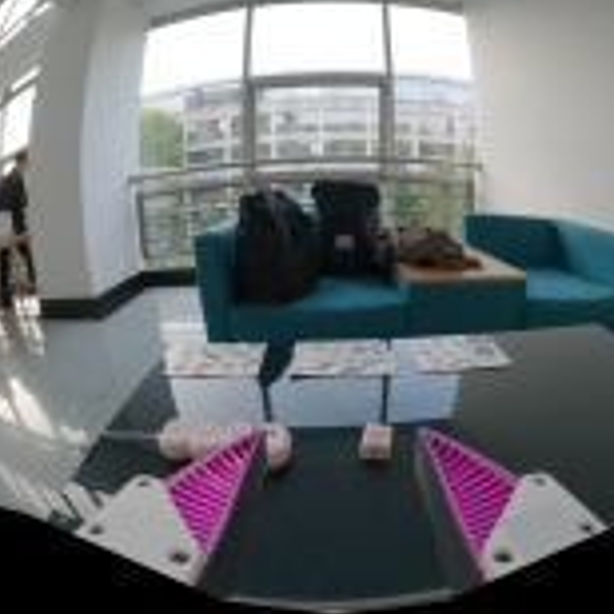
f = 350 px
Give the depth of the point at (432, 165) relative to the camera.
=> 9.2ft
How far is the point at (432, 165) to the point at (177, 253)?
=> 8.4ft
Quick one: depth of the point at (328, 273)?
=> 4.9ft
